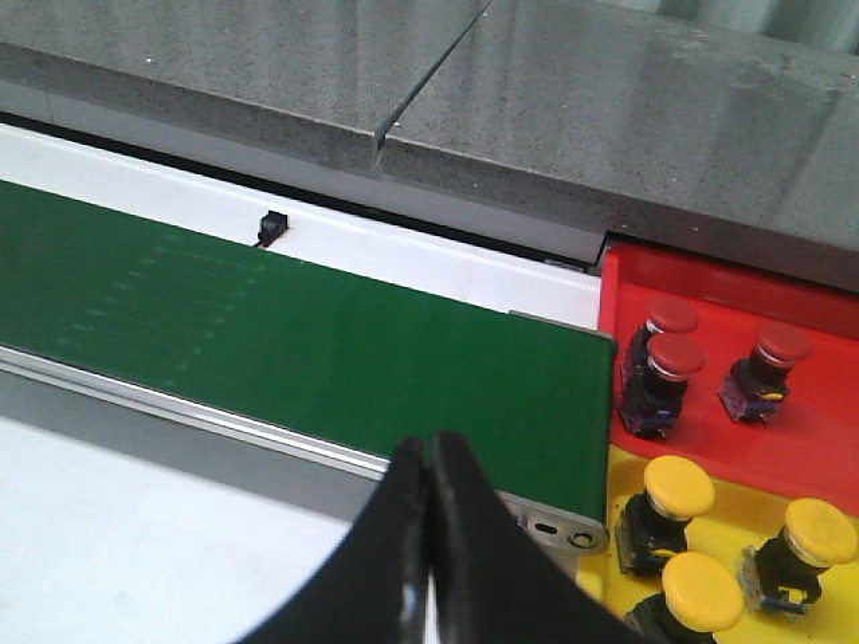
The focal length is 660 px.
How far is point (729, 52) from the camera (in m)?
0.937
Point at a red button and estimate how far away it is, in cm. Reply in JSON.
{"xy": [783, 341], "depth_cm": 46.6}
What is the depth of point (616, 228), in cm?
59.3
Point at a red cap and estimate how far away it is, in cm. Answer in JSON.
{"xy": [669, 314], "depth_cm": 47.5}
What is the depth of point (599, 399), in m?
0.417
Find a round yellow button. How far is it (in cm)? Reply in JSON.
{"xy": [702, 593], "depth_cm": 31.6}
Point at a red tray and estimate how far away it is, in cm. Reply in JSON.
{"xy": [803, 455], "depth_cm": 48.6}
